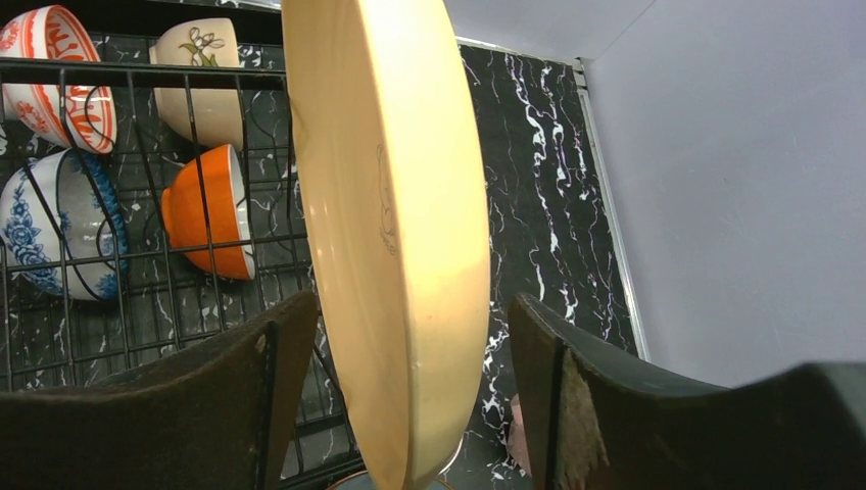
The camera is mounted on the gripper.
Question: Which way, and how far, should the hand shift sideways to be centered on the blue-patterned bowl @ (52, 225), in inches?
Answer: 9 inches left

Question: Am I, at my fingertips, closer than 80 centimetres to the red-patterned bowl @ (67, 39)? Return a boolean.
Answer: True

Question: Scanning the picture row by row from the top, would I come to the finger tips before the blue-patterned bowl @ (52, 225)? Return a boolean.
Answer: False

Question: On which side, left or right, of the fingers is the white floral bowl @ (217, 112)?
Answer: Left

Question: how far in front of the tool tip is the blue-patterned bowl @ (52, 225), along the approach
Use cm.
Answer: 11 centimetres

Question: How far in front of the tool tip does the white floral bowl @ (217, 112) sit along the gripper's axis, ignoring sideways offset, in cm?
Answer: 25 centimetres

